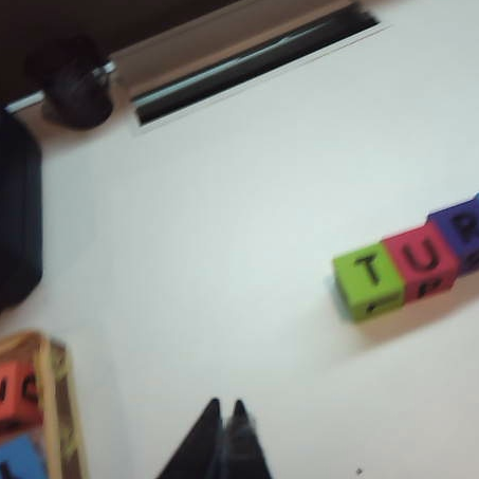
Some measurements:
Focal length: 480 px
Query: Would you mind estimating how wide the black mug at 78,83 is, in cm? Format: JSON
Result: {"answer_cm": 9.7}
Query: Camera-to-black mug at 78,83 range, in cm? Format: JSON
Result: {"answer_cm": 63.9}
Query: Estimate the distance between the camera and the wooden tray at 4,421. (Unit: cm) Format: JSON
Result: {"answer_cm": 42.2}
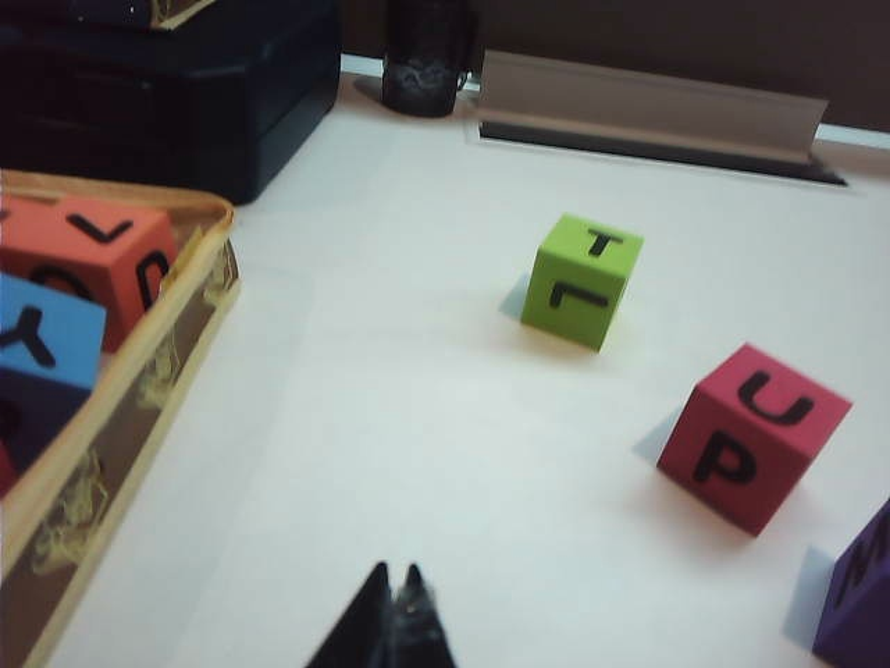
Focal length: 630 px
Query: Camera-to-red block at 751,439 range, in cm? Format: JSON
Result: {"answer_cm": 25.7}
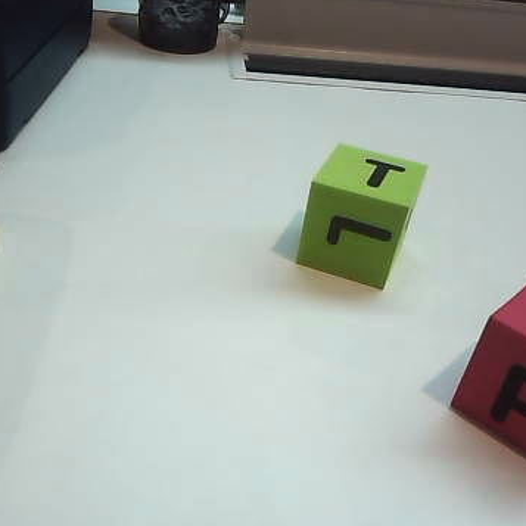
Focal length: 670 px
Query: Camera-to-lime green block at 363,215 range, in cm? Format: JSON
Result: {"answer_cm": 33.2}
